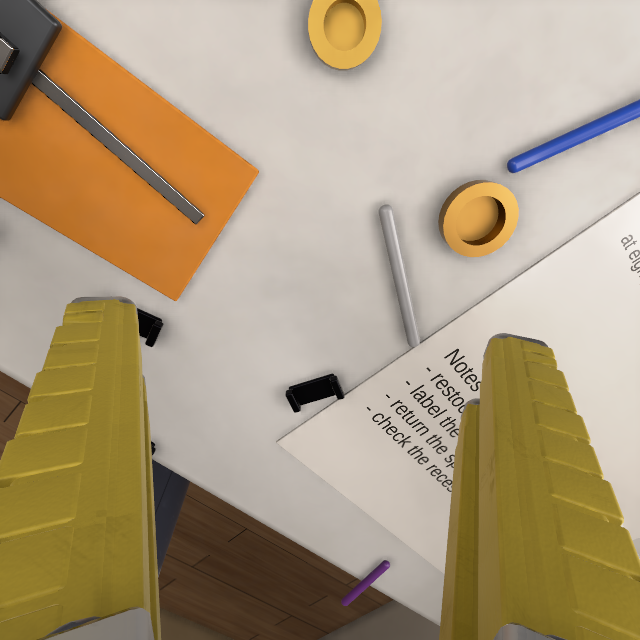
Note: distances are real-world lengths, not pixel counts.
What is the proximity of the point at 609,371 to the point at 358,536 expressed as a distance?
0.36 m

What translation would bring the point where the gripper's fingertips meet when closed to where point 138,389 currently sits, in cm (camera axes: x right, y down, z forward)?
(-4.0, -0.1, -5.5)

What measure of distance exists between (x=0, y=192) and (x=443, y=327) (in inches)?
15.36

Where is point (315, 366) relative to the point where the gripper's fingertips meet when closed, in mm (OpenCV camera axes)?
(-2, 30, 243)

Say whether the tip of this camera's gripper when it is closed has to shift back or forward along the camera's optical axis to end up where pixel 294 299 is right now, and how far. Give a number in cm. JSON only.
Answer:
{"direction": "forward", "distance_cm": 20.8}

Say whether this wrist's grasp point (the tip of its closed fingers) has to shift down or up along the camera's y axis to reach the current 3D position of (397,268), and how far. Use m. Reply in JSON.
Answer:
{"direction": "up", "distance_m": 0.061}

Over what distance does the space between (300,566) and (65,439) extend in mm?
2055

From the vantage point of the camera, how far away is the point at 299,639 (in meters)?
2.11

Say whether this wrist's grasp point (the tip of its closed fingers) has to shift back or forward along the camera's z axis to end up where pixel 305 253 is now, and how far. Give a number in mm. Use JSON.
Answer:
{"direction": "forward", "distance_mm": 188}

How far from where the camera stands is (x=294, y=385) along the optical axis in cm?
39.7

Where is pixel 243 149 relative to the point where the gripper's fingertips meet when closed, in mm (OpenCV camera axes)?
(-56, -148, 149)

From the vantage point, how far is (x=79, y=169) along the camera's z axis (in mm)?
296

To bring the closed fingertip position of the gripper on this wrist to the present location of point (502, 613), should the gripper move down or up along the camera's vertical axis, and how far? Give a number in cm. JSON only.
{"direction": "down", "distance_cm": 2.7}

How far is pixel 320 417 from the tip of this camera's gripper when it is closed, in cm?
28.5

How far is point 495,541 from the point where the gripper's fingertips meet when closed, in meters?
0.09

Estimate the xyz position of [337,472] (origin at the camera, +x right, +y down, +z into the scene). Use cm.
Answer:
(2.1, 18.1, 45.7)

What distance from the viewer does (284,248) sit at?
332mm

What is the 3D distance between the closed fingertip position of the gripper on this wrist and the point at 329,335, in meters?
0.23

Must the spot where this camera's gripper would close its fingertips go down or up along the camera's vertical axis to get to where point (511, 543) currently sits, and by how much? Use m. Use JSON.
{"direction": "down", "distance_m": 0.022}

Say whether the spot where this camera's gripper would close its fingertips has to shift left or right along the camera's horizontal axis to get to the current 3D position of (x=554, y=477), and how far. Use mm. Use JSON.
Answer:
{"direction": "right", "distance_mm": 51}
